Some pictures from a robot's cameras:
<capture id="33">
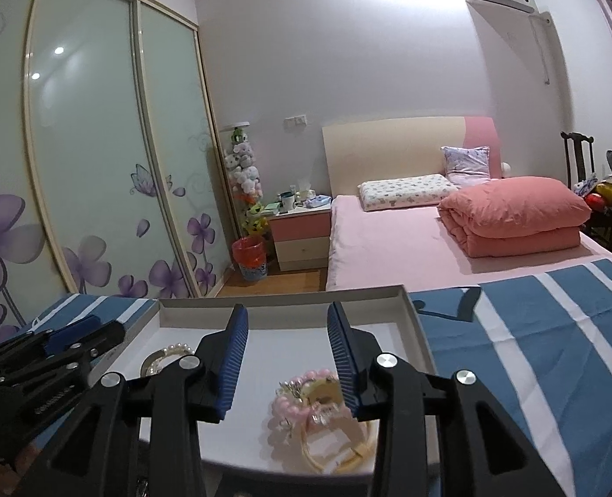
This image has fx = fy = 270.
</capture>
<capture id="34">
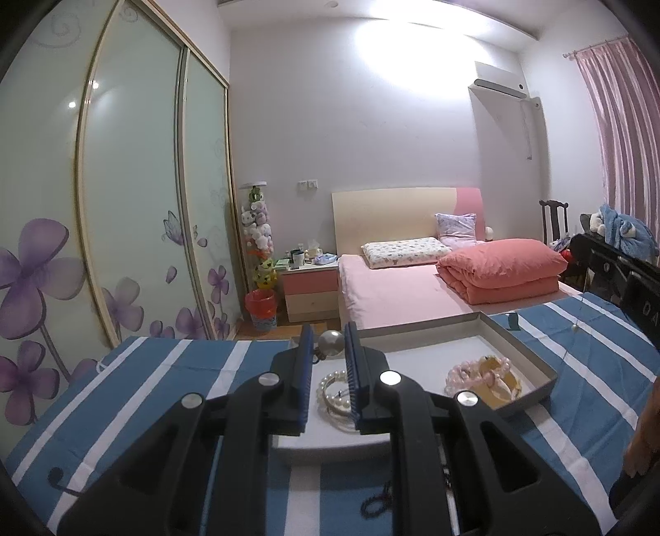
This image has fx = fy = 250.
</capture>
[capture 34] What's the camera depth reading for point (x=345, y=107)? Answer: 1947 mm
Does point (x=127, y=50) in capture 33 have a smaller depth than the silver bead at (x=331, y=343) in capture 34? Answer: nope
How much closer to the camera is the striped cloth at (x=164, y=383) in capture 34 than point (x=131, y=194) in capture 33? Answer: 858 mm
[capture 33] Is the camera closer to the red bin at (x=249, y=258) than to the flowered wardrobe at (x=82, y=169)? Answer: nope
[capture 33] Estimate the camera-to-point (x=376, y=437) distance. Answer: 143 mm
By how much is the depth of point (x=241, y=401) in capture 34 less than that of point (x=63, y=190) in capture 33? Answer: 667 mm
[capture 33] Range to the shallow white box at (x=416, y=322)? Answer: 231 mm
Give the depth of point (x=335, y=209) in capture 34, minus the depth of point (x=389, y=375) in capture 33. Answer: 2047 mm
